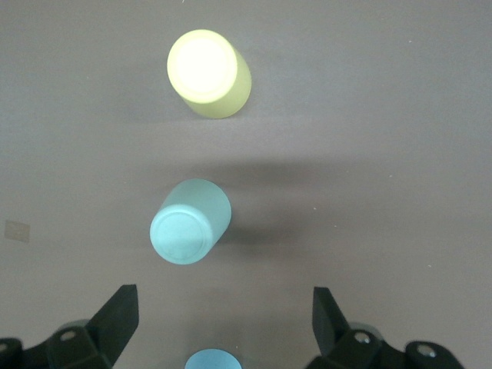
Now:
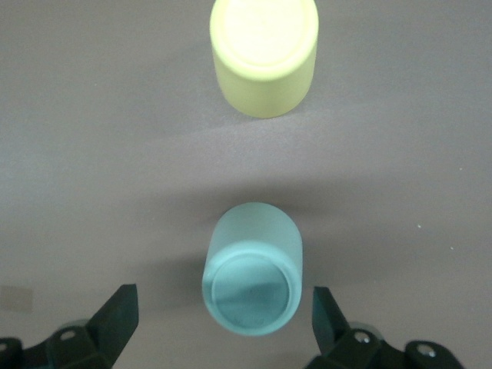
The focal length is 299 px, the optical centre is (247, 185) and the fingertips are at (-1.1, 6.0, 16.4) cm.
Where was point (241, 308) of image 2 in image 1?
[173, 246]
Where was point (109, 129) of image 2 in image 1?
[96, 112]
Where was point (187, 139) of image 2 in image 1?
[154, 127]
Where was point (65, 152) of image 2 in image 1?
[61, 125]
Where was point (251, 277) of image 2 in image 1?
[181, 227]
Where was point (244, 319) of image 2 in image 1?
[174, 253]
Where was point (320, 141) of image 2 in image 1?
[251, 140]
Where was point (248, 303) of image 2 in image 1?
[178, 243]
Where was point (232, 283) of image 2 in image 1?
[169, 229]
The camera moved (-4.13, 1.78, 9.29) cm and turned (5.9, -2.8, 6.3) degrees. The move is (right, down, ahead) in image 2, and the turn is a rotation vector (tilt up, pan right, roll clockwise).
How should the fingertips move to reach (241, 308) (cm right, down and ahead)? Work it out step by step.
Same point in image 1: (173, 246)
Lens distortion: small
With the camera's turn undone = (173, 246) rotated by (-5.9, 2.8, -6.3) degrees = (195, 285)
Parallax in x = 195 − 241 = -46 px
Pixels from centre = 195 − 247 = -52 px
Depth = (focal length × move right − pixels from centre × move ahead) ÷ parallax = (299 × (-4.13) − (-52) × 9.29) ÷ (-46) = (-1234.87 − (-483.08)) ÷ (-46) = -751.79 ÷ (-46) = 16.3 cm
Right of the camera = (x − centre x) × depth ÷ focal length = (241 − 247) × 16.3 ÷ 299 = -0.3 cm
Down from the camera = (y − centre y) × depth ÷ focal length = (308 − 185) × 16.3 ÷ 299 = 6.7 cm
From the fingertips = (right, down, depth) − fingertips = (-0.3, 6.7, 16.3) − (-1.1, 6.0, 16.4) = (0.8, 0.7, -0.1) cm
Between the fingers? yes
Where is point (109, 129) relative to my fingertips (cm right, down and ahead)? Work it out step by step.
Same point in image 1: (96, 112)
Lens distortion: small
With the camera's turn undone = (96, 112) rotated by (-5.9, 2.8, -6.3) degrees = (111, 161)
Parallax in y = 161 − 129 = 32 px
Pixels from centre = 161 − 185 = -24 px
Depth = (focal length × move down − pixels from centre × move ahead) ÷ parallax = (299 × 1.78 − (-24) × 9.29) ÷ 32 = (532.22 − (-222.96)) ÷ 32 = 755.18 ÷ 32 = 23.6 cm
Right of the camera = (x − centre x) × depth ÷ focal length = (109 − 247) × 23.6 ÷ 299 = -10.9 cm
Down from the camera = (y − centre y) × depth ÷ focal length = (129 − 185) × 23.6 ÷ 299 = -4.4 cm
From the fingertips = (right, down, depth) − fingertips = (-10.9, -4.4, 23.6) − (-1.1, 6.0, 16.4) = (-9.8, -10.4, 7.2) cm
Between the fingers? no
